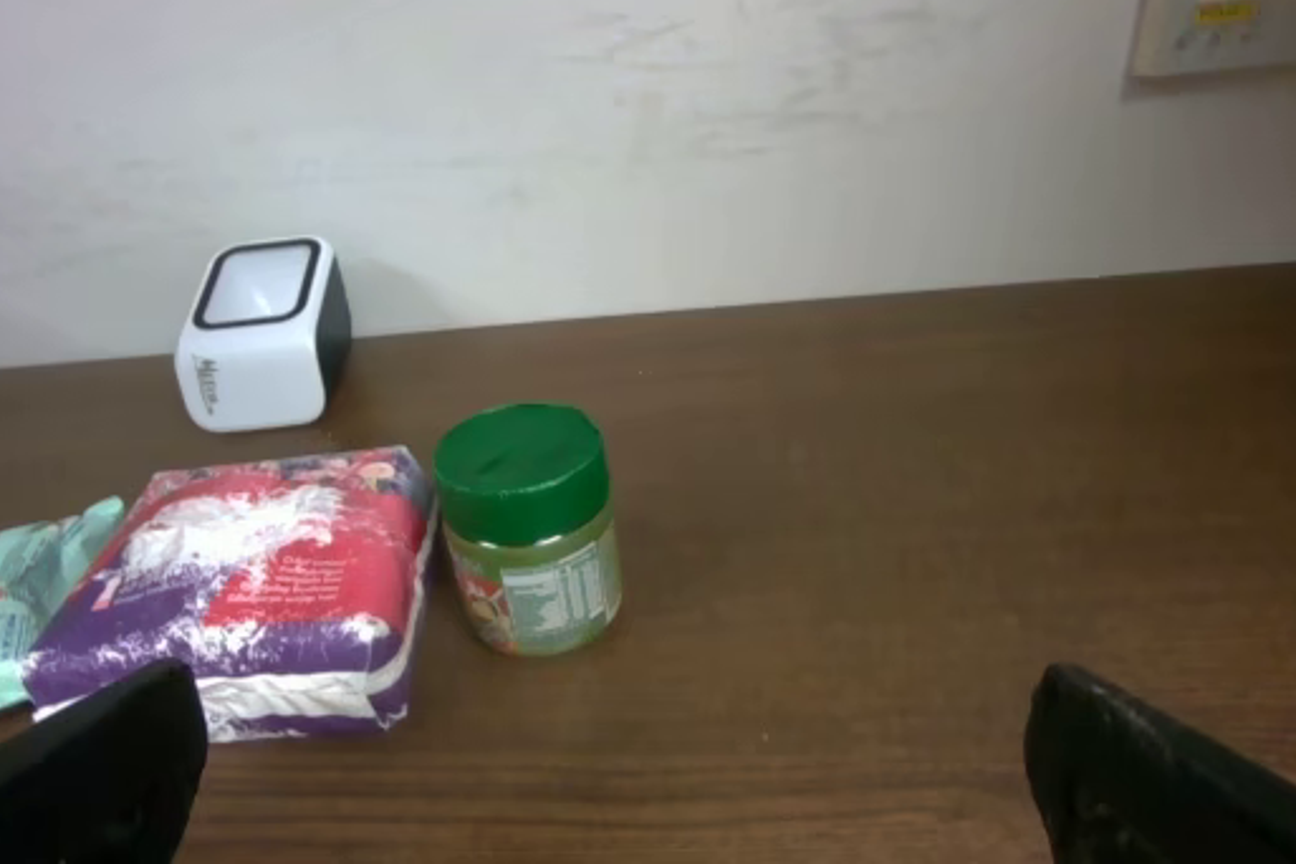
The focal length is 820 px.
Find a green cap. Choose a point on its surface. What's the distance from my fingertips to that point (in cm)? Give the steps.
Where the fingertips would meet: pixel (605, 707), depth ≈ 9.5 cm
Green cap: pixel (521, 463), depth ≈ 30.5 cm
Forward = object depth - fingertip depth = 30.5 - 9.5 = 21.0 cm
Right of the fingertips ≈ -3.1 cm
Down from the fingertips ≈ -1.4 cm
Total distance = √(forward² + right² + down²) = √(21.0² + (-3.1)² + (-1.4)²) = 21.3 cm
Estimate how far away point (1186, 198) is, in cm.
58.2
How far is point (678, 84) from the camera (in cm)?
55.0
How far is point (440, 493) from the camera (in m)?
0.311
